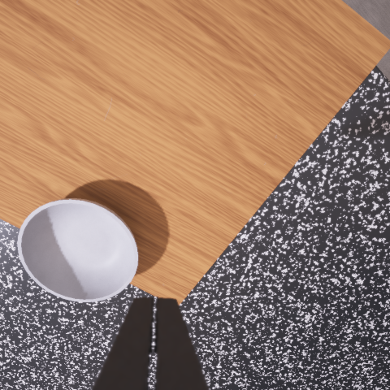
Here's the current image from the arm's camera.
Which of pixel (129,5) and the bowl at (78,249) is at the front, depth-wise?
Pixel (129,5), I think.
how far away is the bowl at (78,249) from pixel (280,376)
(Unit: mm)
They're about 273 millimeters apart.
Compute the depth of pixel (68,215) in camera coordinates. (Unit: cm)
Looks like 23.3 centimeters.
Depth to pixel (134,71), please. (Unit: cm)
Its depth is about 19.8 centimeters.
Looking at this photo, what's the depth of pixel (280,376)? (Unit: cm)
The depth is 33.1 centimeters.
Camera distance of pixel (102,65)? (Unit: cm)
19.5 centimeters.
